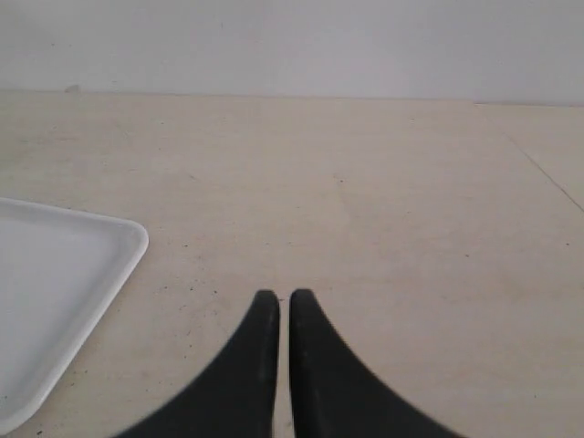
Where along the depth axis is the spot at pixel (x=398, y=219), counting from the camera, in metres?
0.433 metres.
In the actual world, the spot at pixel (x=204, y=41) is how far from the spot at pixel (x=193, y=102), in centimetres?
8.3 centimetres.
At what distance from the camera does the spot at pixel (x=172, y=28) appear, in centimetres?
59.3 centimetres.
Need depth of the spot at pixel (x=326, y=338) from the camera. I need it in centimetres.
9.0 centimetres.
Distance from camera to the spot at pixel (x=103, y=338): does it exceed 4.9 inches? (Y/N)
Y.
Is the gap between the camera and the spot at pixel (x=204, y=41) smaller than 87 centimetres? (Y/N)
Y.
